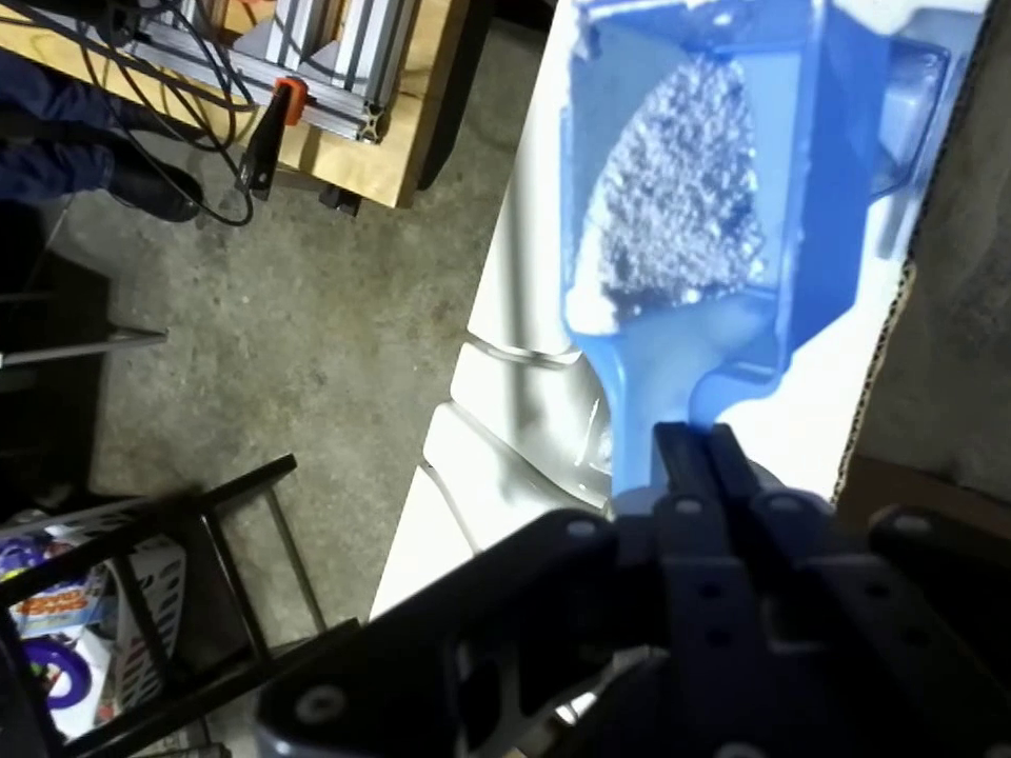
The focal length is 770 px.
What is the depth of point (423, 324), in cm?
158.1
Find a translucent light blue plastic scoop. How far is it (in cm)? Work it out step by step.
Location: (728, 172)
Endpoints: (563, 246), (860, 246)
Apparent size = 860 - 563 = 297 px
Physical size ≈ 6.6 cm
Distance from the camera = focal length * physical size / apparent size = 770 * 6.6 / 297 = 17.1 cm
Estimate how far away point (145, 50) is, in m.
0.708
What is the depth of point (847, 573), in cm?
10.2
